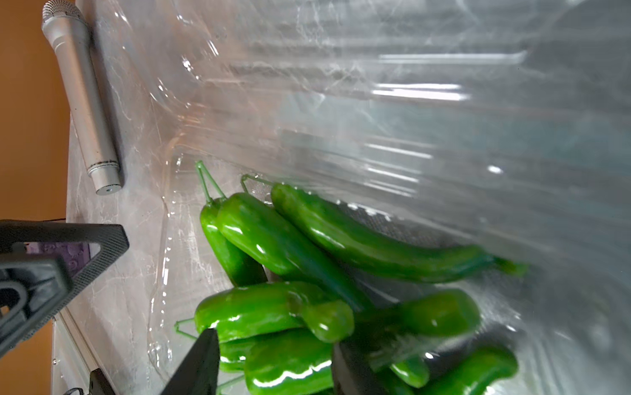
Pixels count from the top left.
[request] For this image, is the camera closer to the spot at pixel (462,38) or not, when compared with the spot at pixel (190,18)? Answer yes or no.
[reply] yes
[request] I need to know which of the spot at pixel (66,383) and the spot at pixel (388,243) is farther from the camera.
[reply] The spot at pixel (66,383) lies farther out.
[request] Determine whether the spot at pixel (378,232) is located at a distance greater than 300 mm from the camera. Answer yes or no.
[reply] no
